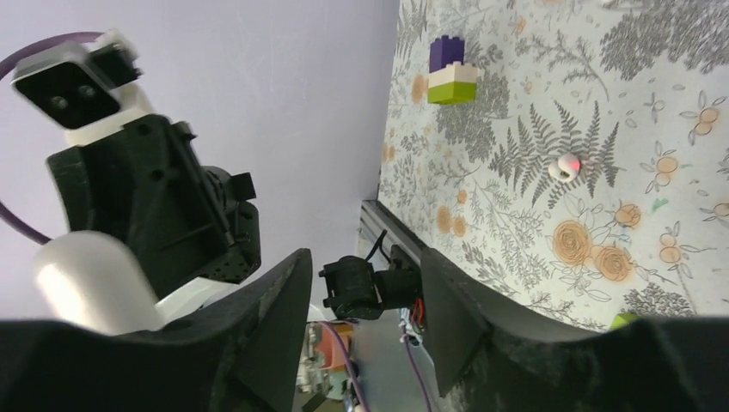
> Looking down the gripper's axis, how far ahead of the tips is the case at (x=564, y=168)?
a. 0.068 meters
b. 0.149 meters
b. 0.149 meters
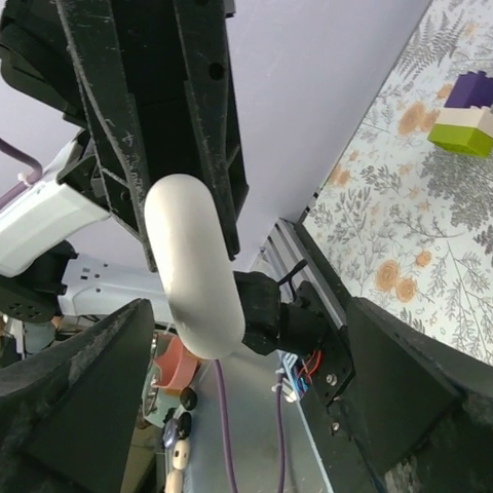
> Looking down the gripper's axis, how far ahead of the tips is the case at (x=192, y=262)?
0.005 meters
